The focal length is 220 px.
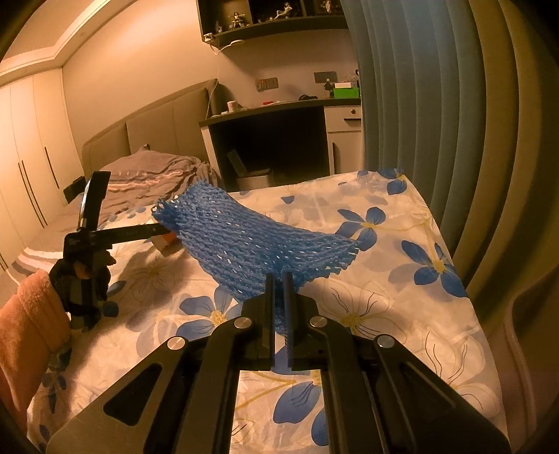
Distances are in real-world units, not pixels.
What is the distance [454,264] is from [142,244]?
0.663 meters

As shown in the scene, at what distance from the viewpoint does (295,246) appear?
158 millimetres

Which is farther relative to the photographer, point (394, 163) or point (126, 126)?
point (126, 126)

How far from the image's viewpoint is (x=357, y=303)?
0.671 feet

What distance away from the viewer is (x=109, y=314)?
22.8 centimetres

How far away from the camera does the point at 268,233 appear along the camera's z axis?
0.543 ft

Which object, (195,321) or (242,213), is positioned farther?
(195,321)

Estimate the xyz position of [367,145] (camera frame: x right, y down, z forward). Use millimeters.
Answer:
(467, -432, 1003)

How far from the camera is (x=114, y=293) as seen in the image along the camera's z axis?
0.864 feet

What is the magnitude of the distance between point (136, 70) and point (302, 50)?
5.107 feet

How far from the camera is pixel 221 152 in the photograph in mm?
1337

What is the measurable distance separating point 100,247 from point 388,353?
30.2 centimetres

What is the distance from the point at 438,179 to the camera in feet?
1.298

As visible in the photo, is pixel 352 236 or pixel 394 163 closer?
pixel 352 236

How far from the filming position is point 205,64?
1.353m

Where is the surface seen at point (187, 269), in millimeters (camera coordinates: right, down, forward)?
(-131, 59, 291)

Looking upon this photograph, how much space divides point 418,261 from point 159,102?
2.071 meters

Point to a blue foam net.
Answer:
[252,240]
